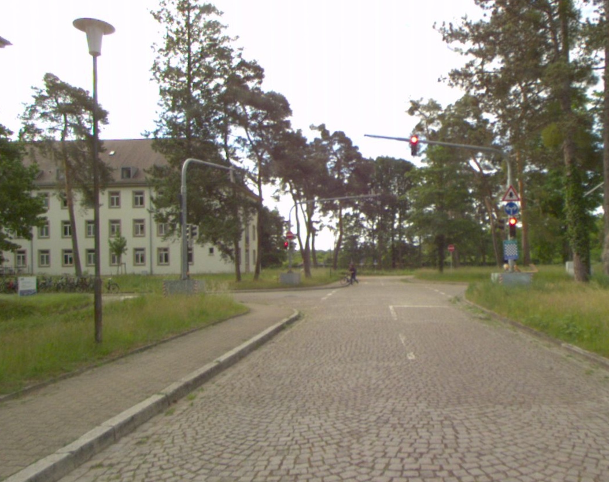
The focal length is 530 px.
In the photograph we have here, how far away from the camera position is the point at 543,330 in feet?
37.3

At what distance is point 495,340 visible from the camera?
11.1 meters

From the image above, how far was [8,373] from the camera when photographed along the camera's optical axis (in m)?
7.36

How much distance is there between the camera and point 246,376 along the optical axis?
8596mm

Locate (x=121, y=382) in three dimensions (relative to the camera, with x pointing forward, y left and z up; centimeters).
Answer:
(771, 253, -201)

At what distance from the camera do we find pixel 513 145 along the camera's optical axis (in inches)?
966

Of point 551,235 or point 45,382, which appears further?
point 551,235

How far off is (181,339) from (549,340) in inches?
307

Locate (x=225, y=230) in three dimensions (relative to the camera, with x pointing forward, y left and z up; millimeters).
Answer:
(35912, 4987, 600)

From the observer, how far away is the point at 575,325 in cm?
1013

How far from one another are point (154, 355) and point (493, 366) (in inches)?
236

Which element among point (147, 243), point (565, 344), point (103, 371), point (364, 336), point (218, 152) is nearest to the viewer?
point (103, 371)

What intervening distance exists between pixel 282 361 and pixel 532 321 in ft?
19.8

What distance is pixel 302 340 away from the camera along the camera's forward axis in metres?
12.2

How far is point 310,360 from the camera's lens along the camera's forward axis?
9.60 meters

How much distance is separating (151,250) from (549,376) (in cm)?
6302

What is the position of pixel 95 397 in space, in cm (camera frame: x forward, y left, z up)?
(685, 256, -197)

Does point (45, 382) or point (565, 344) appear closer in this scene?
point (45, 382)

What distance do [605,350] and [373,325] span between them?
6.61 m

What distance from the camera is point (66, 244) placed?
68130 millimetres

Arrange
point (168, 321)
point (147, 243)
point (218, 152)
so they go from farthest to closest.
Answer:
1. point (147, 243)
2. point (218, 152)
3. point (168, 321)

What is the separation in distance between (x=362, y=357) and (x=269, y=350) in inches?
105

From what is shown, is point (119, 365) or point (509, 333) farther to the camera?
point (509, 333)
